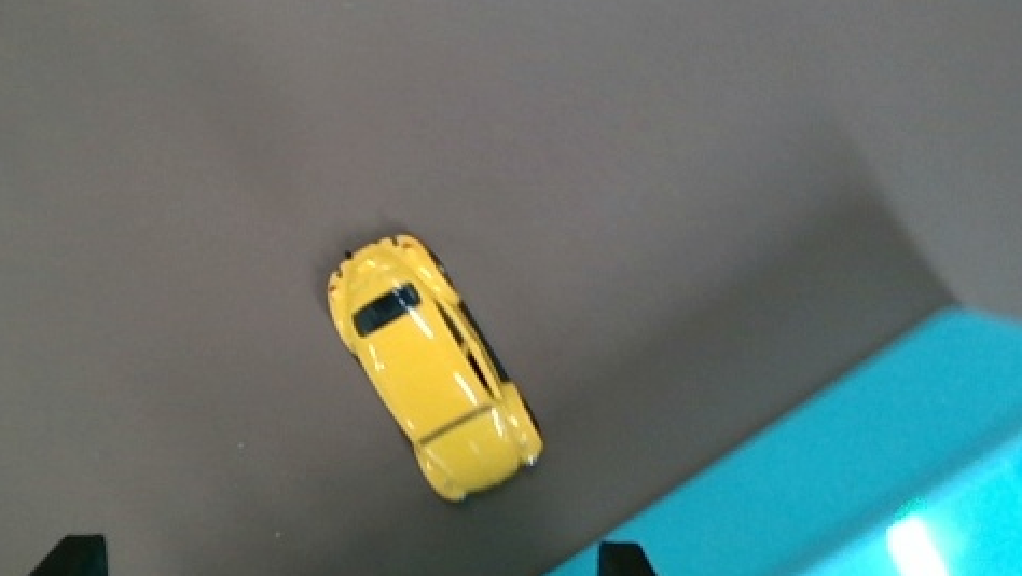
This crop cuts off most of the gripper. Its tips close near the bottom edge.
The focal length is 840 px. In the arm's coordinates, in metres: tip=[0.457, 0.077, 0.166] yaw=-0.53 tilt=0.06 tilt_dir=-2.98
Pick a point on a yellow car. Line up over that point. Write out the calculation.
Yellow car: pixel (402, 318)
Where the gripper would land: (399, 361)
Gap right in the image ~ 0.001 m
Gap up in the image ~ 0.016 m
Image right, in the arm's axes = (cos(yaw), sin(yaw)) = (cos(-0.53), sin(-0.53)) = (0.863, -0.506)
Image up, in the arm's axes = (-sin(yaw), cos(yaw)) = (0.506, 0.863)
Move = gap right * image right + gap up * image up = 0.001 * (0.863, -0.506) + 0.016 * (0.506, 0.863) = (0.009, 0.013) m
Goal = tip + move = (0.457, 0.077) + (0.009, 0.013) = (0.466, 0.090) m
Length of the move = sqrt(0.009**2 + 0.013**2) = 0.016 m
Lined up already (within 0.02 m)? 0.016 < 0.02, so yes
